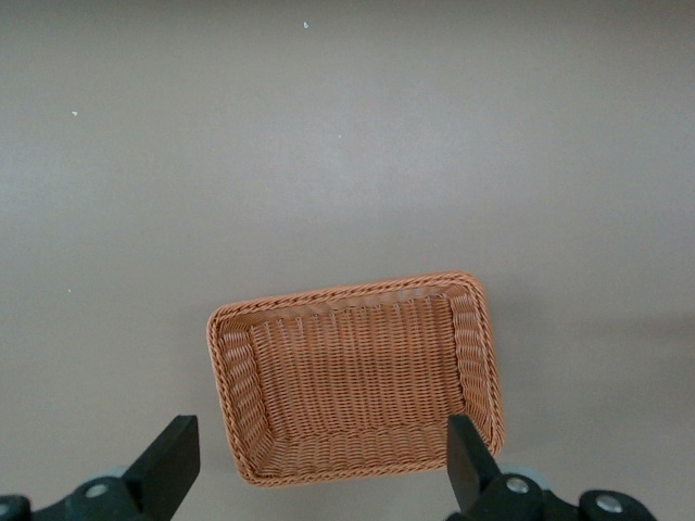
pixel (620,163) distance from lens = 527 mm
pixel (245,226) to pixel (326,337) straight line = 184 mm
estimated depth of pixel (326,337) = 565 mm
